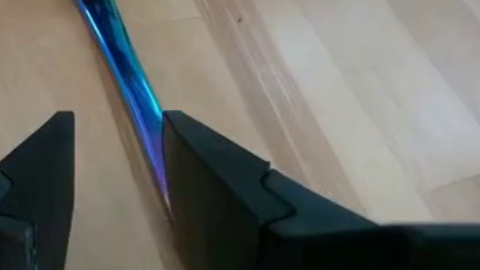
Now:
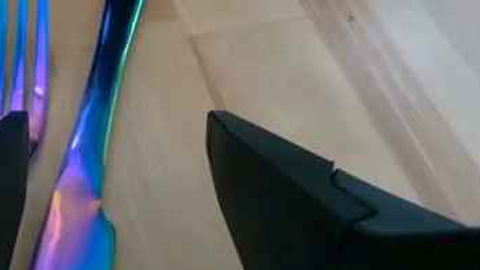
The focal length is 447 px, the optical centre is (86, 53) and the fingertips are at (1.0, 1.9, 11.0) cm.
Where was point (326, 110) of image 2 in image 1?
[212, 105]
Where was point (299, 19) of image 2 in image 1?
[193, 19]
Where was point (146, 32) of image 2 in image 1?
[49, 27]
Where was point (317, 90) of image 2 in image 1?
[205, 86]
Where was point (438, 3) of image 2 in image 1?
[316, 10]
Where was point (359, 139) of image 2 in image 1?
[239, 132]
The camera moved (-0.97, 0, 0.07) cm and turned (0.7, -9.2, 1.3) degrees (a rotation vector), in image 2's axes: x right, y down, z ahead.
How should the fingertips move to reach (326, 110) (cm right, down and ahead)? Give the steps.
In image 1: (212, 105)
Lens distortion: small
Without the rotation = (212, 105) rotated by (-0.7, 9.2, -1.3) degrees = (295, 110)
Parallax in x = 295 - 326 = -31 px
Pixels from centre = 295 - 86 = 209 px
Depth = (focal length * move right - pixels from centre * move ahead) / parallax = (447 * (-0.97) - 209 * 0.07) / (-31) = (-433.59 - 14.63) / (-31) = -448.22 / (-31) = 14.5 cm
Right of the camera = (x - centre x) * depth / focal length = (326 - 86) * 14.5 / 447 = 7.8 cm
Down from the camera = (y - centre y) * depth / focal length = (110 - 53) * 14.5 / 447 = 1.8 cm
Offset = (right, down, depth) - fingertips = (7.8, 1.8, 14.5) - (1.0, 1.9, 11.0) = (6.8, -0.1, 3.5) cm
Between the fingers? no
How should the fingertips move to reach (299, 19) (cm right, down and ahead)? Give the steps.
In image 1: (193, 19)
Lens distortion: small
Without the rotation = (193, 19) rotated by (-0.7, 9.2, -1.3) degrees = (272, 19)
Parallax in x = 272 - 299 = -27 px
Pixels from centre = 272 - 86 = 186 px
Depth = (focal length * move right - pixels from centre * move ahead) / parallax = (447 * (-0.97) - 186 * 0.07) / (-27) = (-433.59 - 13.02) / (-27) = -446.61 / (-27) = 16.5 cm
Right of the camera = (x - centre x) * depth / focal length = (299 - 86) * 16.5 / 447 = 7.9 cm
Down from the camera = (y - centre y) * depth / focal length = (19 - 53) * 16.5 / 447 = -1.3 cm
Offset = (right, down, depth) - fingertips = (7.9, -1.3, 16.5) - (1.0, 1.9, 11.0) = (6.9, -3.2, 5.5) cm
Between the fingers? no
